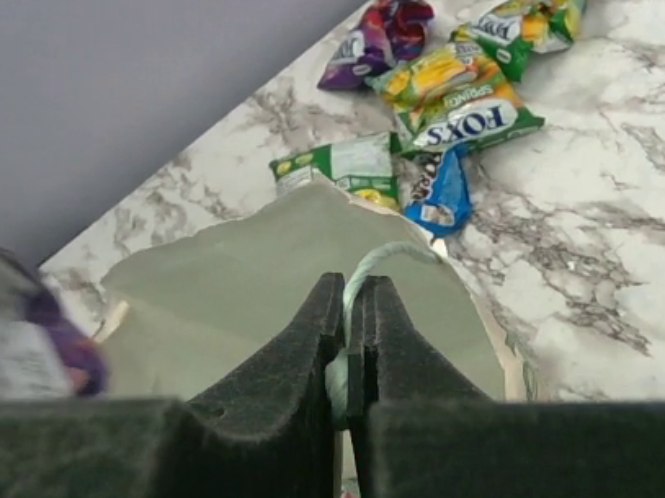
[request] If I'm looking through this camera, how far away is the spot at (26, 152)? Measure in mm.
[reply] Somewhere near 727 mm.
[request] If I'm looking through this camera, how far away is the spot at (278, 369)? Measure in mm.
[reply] Somewhere near 92 mm.
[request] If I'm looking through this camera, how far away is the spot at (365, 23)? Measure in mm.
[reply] Somewhere near 643 mm.
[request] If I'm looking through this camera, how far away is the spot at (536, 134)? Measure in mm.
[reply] Somewhere near 581 mm.
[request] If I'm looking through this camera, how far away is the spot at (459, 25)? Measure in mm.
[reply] Somewhere near 680 mm.
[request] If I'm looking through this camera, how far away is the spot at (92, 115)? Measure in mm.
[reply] Somewhere near 740 mm.
